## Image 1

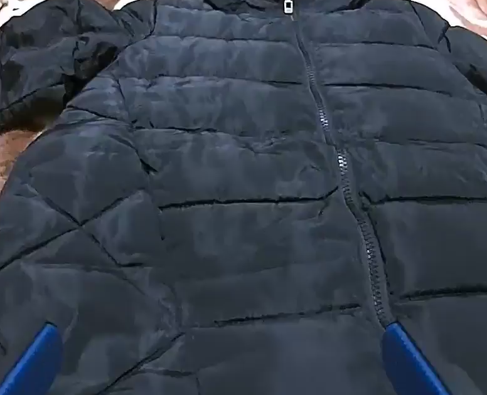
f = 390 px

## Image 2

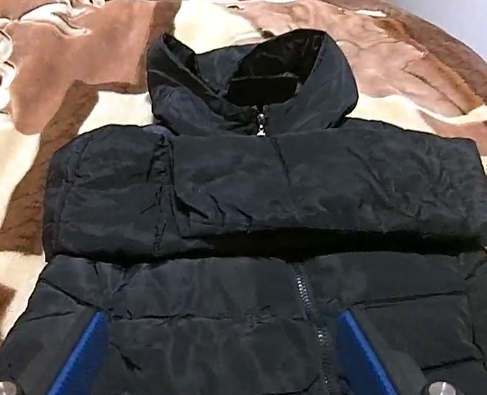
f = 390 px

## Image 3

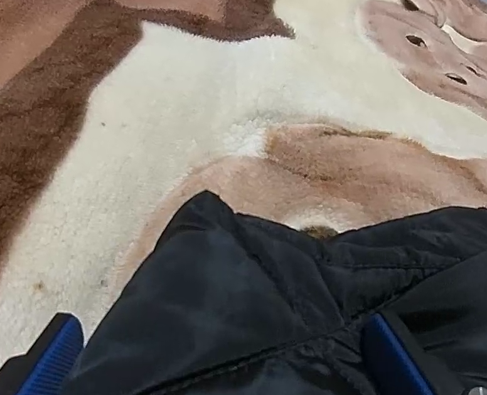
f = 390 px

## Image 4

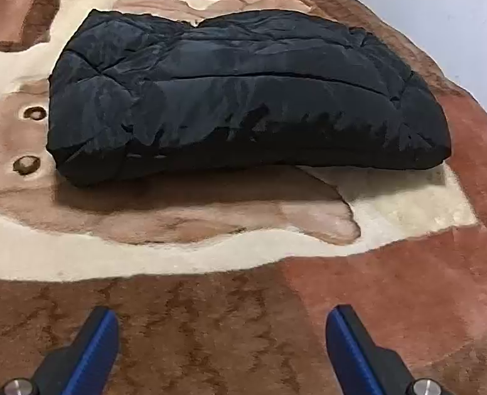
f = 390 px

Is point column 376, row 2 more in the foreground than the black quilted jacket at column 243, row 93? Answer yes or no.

no

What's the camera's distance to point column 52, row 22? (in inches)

24.0 inches

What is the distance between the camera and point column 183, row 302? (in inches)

12.2 inches

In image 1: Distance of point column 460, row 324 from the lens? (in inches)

7.7 inches

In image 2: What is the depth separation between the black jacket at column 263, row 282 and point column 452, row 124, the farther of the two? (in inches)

11.4 inches

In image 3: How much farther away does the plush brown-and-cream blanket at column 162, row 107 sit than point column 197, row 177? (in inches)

1.2 inches

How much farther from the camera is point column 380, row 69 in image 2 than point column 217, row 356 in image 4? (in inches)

19.5 inches

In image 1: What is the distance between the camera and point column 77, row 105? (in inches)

12.4 inches

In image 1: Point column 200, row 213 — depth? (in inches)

10.0 inches

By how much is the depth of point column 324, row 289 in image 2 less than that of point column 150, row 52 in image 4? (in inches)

2.9 inches

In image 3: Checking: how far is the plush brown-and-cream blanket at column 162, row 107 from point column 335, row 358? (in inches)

6.3 inches

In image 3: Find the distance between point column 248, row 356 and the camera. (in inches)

3.9 inches

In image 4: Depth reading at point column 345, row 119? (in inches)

15.9 inches

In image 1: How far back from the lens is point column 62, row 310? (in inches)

7.2 inches

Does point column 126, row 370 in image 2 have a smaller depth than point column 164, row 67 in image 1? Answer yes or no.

yes

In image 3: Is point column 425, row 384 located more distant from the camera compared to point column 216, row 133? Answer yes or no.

no

